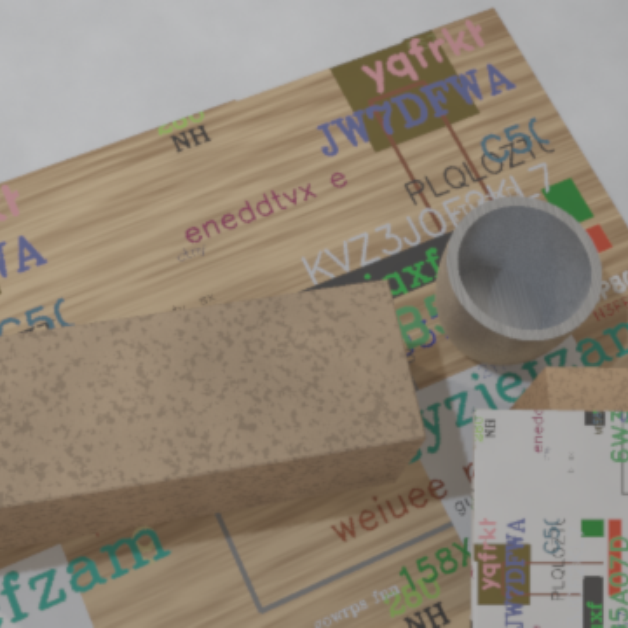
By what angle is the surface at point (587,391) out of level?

0 degrees

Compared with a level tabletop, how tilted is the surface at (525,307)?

0 degrees

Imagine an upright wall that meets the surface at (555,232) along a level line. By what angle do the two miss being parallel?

1 degree

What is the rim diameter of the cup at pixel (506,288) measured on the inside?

5.7 centimetres

